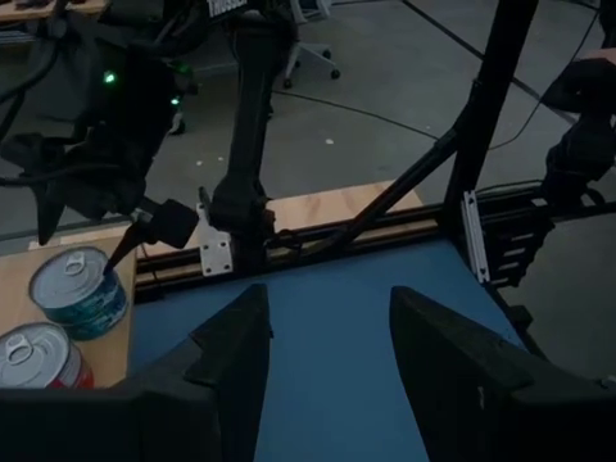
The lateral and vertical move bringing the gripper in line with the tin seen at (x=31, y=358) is 249 mm to the left and 176 mm down.
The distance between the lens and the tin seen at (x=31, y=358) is 371 mm.
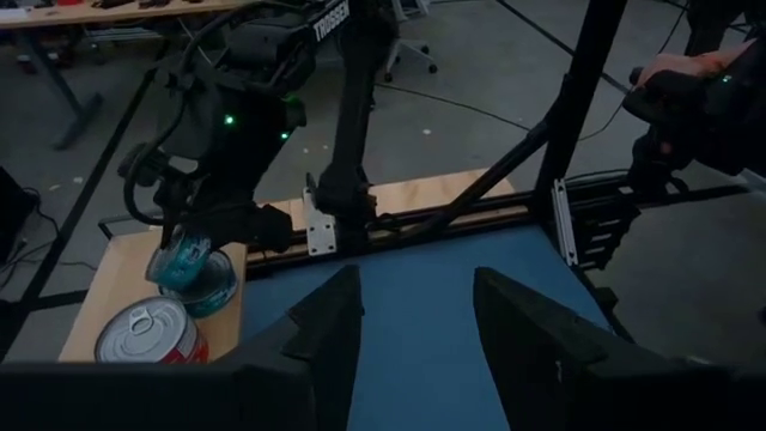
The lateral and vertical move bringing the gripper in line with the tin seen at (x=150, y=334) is 240 mm to the left and 178 mm down.
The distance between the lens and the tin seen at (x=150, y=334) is 373 mm.
